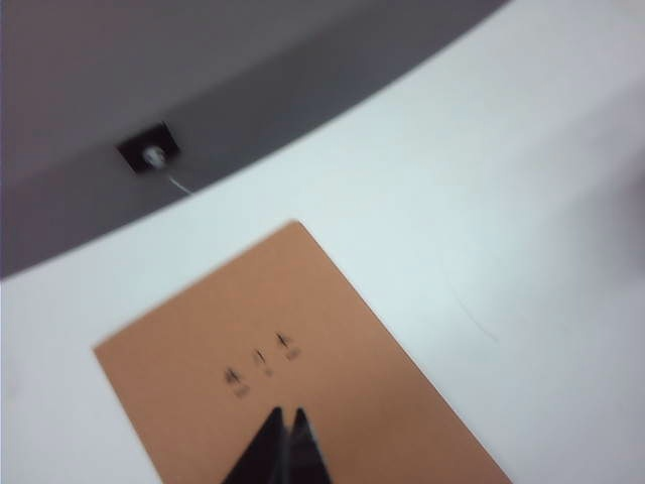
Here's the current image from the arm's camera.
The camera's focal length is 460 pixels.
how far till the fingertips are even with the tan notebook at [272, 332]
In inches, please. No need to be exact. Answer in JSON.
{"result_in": 8}
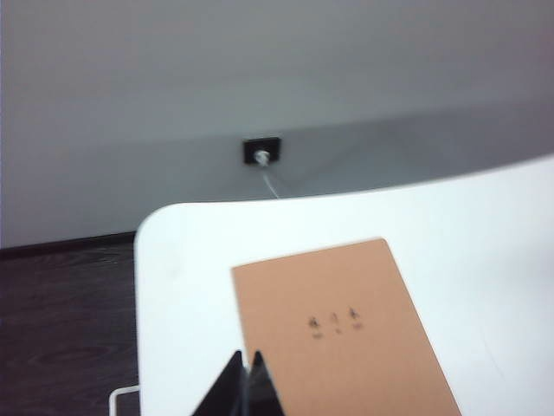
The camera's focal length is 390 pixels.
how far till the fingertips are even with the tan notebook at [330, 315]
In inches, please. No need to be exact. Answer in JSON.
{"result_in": 9}
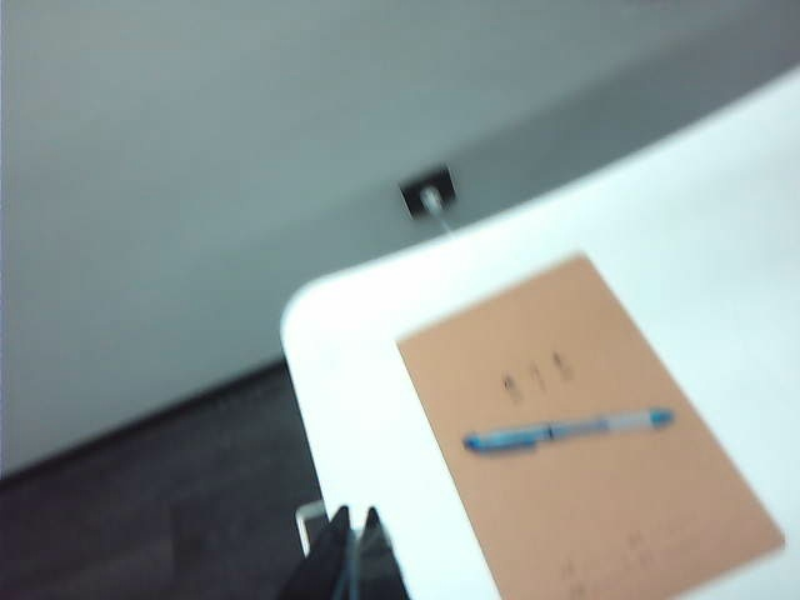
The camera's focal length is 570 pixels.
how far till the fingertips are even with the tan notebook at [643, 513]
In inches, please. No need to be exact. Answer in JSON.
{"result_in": 8}
